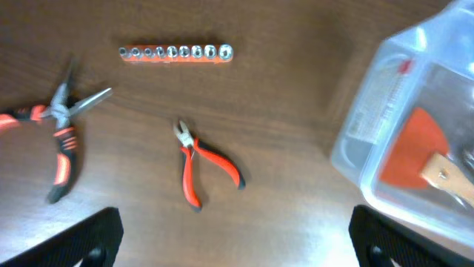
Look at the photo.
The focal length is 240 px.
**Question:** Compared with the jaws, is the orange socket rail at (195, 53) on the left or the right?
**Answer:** left

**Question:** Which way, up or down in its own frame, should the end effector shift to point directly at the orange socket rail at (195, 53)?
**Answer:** up

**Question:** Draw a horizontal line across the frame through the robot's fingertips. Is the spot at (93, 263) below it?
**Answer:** yes

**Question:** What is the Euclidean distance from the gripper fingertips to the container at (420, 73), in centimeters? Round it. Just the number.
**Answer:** 19

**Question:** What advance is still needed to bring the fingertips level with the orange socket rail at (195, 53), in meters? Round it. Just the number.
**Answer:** 0.20

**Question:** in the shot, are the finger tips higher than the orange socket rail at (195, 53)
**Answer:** no

